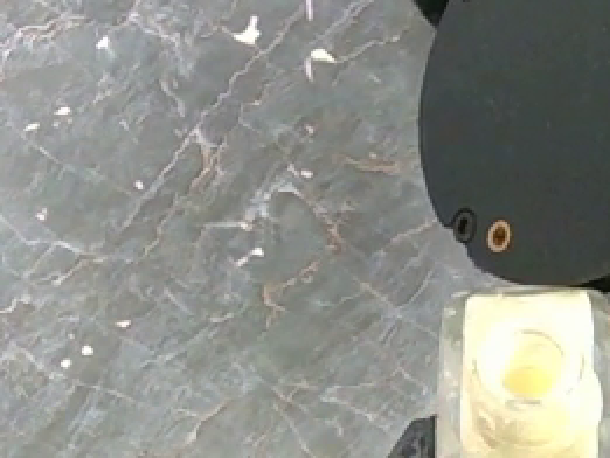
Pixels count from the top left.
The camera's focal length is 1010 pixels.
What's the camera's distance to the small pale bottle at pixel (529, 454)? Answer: 11.3 cm
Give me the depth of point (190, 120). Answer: 35.5 cm
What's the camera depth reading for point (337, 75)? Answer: 36.2 cm
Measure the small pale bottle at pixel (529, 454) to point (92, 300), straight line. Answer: 24.5 cm
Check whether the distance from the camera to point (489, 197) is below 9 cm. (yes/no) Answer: no
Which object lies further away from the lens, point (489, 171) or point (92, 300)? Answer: point (92, 300)
